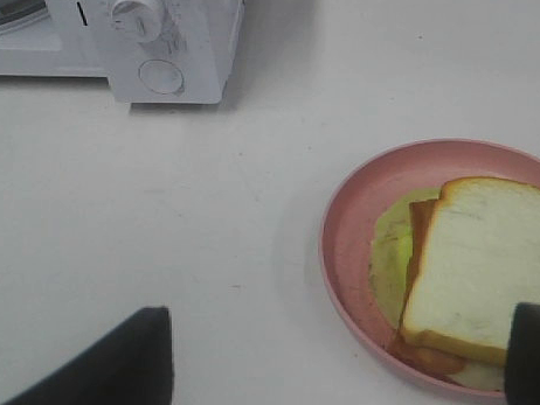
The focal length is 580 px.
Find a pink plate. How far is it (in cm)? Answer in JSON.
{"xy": [429, 162], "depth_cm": 46.6}
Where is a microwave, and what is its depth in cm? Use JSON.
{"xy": [142, 13], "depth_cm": 42.8}
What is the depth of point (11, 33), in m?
0.498
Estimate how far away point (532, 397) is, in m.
0.109
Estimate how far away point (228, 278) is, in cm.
41.5
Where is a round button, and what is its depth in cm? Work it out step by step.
Location: (161, 77)
Edge pixels: (139, 77), (182, 77)
Size in pixels = 182 - 139 = 43 px
Physical size: about 3.6 cm
Distance = focal length * physical size / size in pixels = 580 * 3.6 / 43 = 48.6 cm
